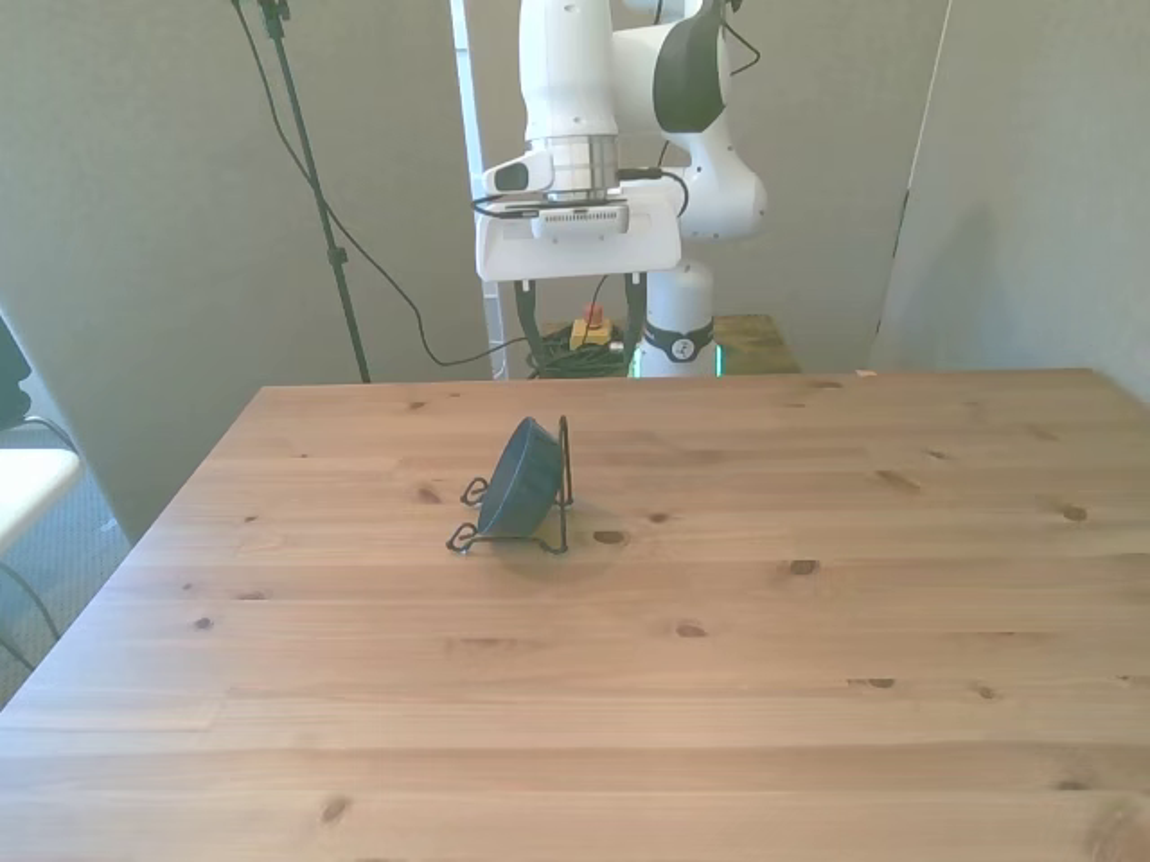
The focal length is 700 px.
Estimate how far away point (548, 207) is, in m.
0.66
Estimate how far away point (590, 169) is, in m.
0.63
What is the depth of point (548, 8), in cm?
58.6
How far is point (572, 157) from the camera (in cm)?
62.1
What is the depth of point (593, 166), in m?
0.63
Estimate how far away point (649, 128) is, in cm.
69.2
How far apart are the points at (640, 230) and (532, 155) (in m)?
0.12
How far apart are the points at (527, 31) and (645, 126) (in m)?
0.15
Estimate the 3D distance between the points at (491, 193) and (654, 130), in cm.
18.2
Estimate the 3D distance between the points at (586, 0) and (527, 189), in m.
0.16
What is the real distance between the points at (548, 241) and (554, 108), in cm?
11.6
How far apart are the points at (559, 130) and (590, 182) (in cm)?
5.1
